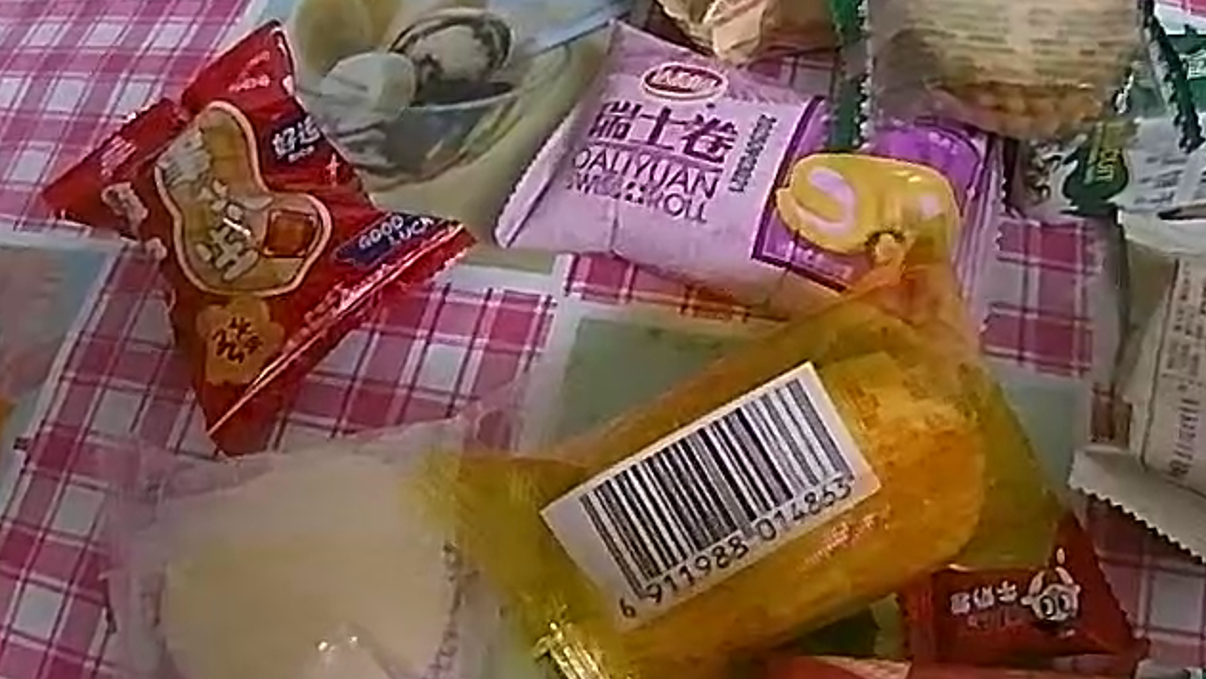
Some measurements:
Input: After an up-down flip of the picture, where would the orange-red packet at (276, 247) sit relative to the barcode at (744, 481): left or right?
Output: left
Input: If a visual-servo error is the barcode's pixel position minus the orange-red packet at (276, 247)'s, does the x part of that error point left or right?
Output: right
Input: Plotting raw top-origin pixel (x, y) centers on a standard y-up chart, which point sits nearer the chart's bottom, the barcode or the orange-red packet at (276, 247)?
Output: the orange-red packet
